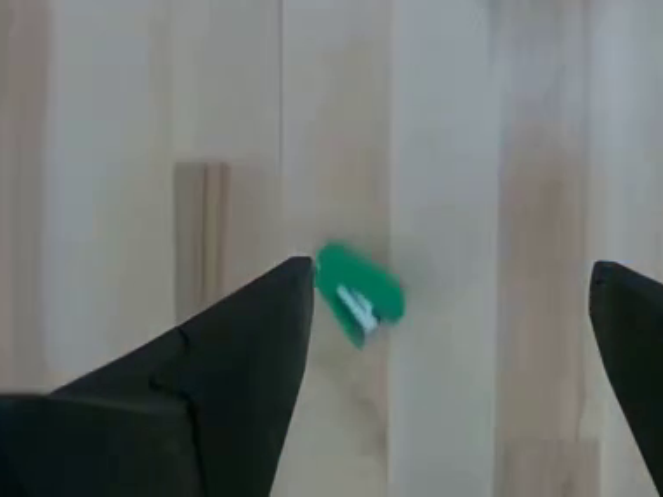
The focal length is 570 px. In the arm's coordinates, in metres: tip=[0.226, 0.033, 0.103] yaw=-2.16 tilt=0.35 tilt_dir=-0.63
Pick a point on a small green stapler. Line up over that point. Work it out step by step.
Small green stapler: at (362, 293)
Where the gripper would land: (424, 229)
Error right in the image ≈ -0.024 m
Error up in the image ≈ -0.023 m
Image right, in the arm's axes = (cos(yaw), sin(yaw)) = (cos(-2.16), sin(-2.16)) = (-0.556, -0.831)
Image up, in the arm's axes = (-sin(yaw), cos(yaw)) = (0.831, -0.556)
Move = error right × image right + error up × image up = -0.024 × (-0.556, -0.831) + (-0.023) × (0.831, -0.556) = (-0.006, 0.033) m
Goal = tip + move = (0.226, 0.033) + (-0.006, 0.033) = (0.220, 0.066) m
Length of the move = √((-0.006)² + 0.033²) = 0.034 m
Already lined up (within 0.02 m)? 0.034 ≥ 0.02, so no
